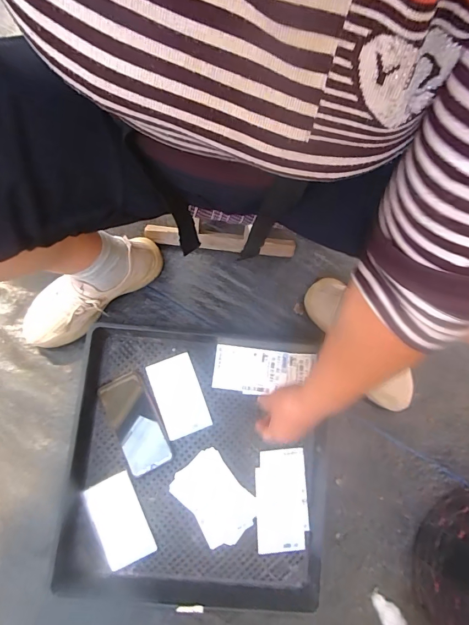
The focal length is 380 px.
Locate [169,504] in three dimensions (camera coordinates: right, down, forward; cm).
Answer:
(-10.6, 31.2, 63.6)

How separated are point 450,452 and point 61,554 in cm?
66.3

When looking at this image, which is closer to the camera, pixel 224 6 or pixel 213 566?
pixel 224 6

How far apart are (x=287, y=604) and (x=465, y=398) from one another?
45.4 centimetres

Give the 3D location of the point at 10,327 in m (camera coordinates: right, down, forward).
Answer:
(-0.389, 0.024, 0.664)

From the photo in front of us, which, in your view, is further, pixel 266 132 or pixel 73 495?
pixel 73 495

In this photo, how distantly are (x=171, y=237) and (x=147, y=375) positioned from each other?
0.25 meters

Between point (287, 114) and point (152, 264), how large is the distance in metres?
0.50

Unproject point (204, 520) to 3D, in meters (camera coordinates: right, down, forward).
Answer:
(-0.049, 0.339, 0.635)

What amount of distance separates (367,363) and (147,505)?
0.47 meters

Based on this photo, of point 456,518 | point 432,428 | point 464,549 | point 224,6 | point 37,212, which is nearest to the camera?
point 224,6

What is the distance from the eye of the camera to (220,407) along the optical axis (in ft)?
2.24

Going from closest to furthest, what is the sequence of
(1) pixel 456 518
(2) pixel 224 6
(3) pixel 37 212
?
(2) pixel 224 6
(3) pixel 37 212
(1) pixel 456 518

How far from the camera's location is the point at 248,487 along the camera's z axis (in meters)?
0.65

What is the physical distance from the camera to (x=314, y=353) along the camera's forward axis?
2.229ft

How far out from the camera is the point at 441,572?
57.1 cm

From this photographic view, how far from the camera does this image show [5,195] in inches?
11.93

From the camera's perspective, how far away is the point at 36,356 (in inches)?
26.34

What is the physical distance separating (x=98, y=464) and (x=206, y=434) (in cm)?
18.5

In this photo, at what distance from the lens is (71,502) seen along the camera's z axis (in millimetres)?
623

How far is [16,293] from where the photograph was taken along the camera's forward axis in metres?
0.67

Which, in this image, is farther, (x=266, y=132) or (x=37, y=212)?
(x=37, y=212)

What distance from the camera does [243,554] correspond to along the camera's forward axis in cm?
63.3
